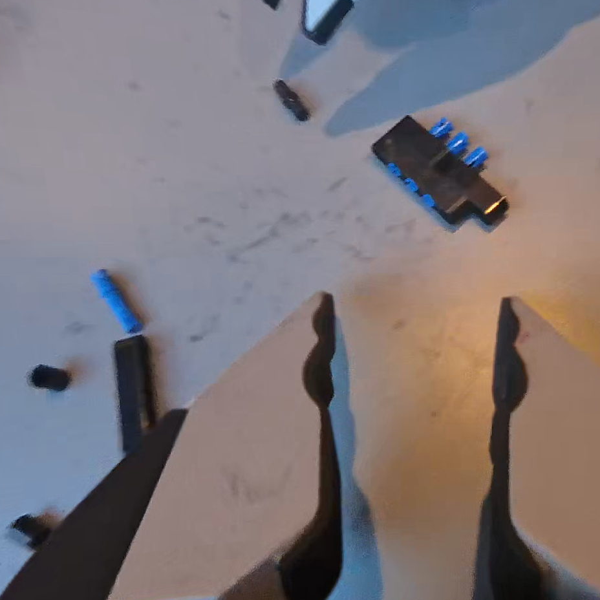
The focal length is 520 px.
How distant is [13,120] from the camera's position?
0.23 meters

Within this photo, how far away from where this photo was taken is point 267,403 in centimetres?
9.6

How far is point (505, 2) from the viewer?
18.4cm

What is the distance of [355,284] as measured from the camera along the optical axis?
0.543 feet

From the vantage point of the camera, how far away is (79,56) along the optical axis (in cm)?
23.4

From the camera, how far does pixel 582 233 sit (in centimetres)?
14.7

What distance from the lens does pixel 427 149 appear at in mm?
166
